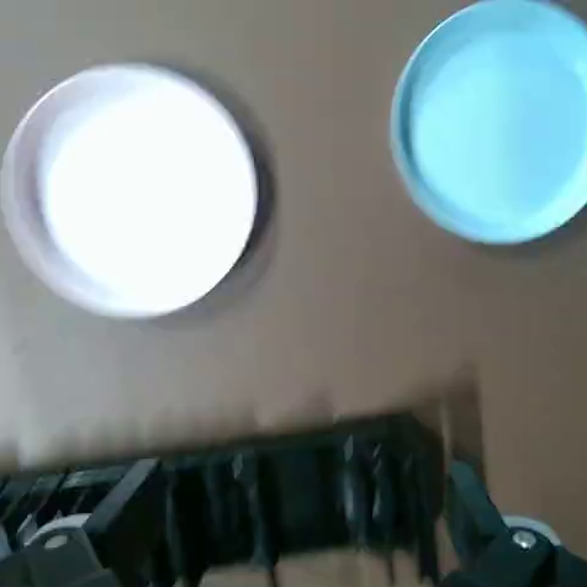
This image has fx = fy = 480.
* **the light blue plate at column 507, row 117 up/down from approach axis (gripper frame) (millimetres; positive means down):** -174
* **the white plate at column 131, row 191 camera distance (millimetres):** 377
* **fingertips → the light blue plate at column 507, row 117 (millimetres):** 341
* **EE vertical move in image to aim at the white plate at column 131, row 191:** up
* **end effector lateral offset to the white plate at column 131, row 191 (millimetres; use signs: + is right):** -154
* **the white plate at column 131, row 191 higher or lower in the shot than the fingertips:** higher
